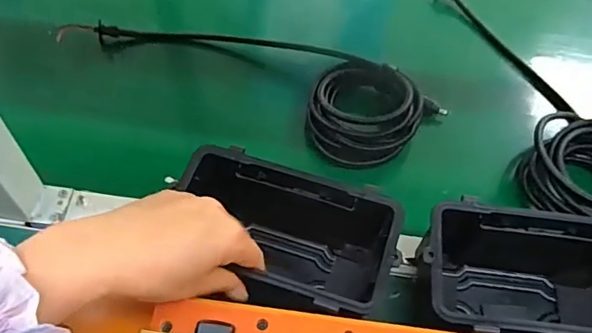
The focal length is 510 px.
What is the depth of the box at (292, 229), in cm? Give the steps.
Endpoints: (176, 186), (396, 254)
True size ≈ 19.2 cm
Size in the image = √((396 − 176)² + (254 − 186)²) = 230 px
Distance from the camera = focal length × true size / size in the image = 510 × 19.2 / 230 = 42.6 cm
